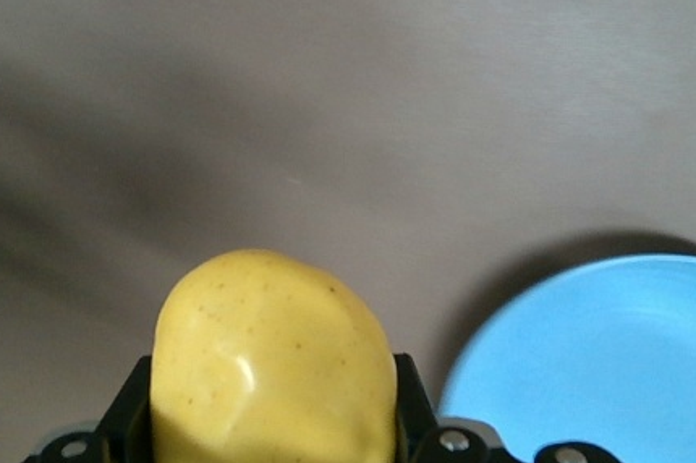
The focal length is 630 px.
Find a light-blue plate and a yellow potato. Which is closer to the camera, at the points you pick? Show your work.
Light-blue plate: at (646, 379), depth: about 32.0 cm
Yellow potato: at (271, 403), depth: about 12.3 cm
Compare the depths: 12.3 < 32.0
Closer: yellow potato
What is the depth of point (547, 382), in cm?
32.6
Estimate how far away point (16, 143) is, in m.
0.334
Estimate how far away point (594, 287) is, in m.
0.306
